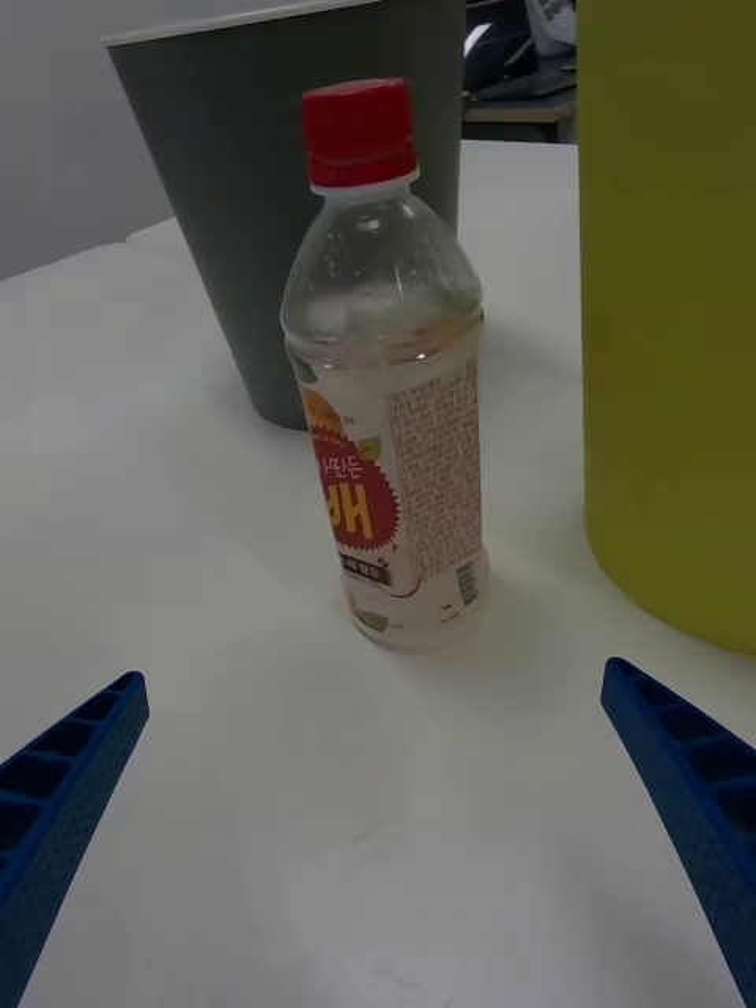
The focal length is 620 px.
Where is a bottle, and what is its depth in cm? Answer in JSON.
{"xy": [381, 323], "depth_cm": 18.2}
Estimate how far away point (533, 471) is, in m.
0.364
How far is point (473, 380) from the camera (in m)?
0.206
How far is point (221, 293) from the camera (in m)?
0.374
